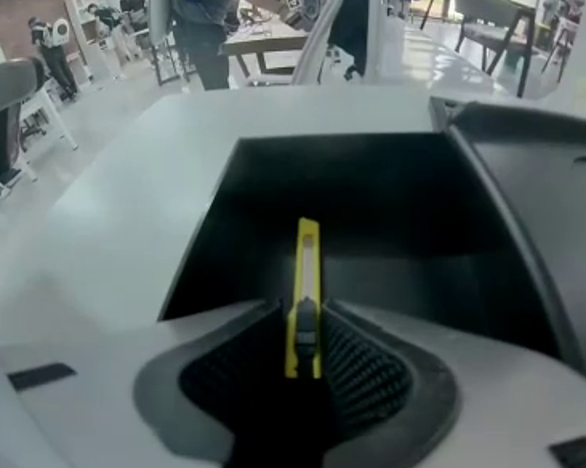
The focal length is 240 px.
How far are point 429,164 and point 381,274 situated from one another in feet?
0.24

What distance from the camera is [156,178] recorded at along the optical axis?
216 mm

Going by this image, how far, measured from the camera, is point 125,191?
21.0 cm

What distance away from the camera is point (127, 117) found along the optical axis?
81.95 inches

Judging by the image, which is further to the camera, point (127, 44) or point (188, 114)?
point (127, 44)

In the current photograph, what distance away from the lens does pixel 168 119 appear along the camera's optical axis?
28.7cm

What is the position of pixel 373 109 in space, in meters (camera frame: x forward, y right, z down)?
(0.251, 0.097, -0.145)

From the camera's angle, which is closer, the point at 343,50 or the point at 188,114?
the point at 188,114

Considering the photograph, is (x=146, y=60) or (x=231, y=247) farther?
(x=146, y=60)

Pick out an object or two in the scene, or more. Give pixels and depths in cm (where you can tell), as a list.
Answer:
- open black box (337, 191): 15.3 cm
- yellow utility knife (306, 287)

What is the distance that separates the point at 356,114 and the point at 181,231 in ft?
0.72

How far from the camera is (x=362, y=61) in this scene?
0.38 metres

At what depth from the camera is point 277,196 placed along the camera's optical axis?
16.0 cm

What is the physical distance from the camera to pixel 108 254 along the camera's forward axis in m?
0.17

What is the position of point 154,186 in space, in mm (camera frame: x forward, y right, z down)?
(210, -132, -40)

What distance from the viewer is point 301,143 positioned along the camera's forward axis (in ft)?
0.43

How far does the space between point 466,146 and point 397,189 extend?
0.05 m

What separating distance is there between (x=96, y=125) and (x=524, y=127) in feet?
10.61
